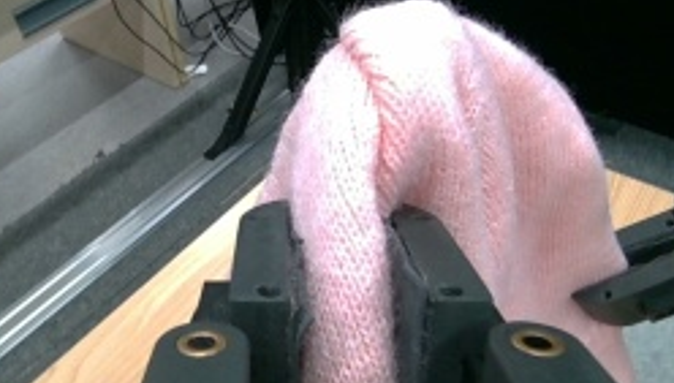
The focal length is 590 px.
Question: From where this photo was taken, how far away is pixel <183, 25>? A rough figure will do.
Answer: 69 inches

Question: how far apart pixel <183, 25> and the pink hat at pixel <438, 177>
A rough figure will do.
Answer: 70 inches

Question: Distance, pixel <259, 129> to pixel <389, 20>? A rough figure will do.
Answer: 57 inches

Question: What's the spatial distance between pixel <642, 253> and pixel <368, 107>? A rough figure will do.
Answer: 6 inches

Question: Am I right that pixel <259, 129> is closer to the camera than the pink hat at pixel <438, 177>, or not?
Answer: no

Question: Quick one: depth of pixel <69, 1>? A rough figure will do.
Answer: 51 inches

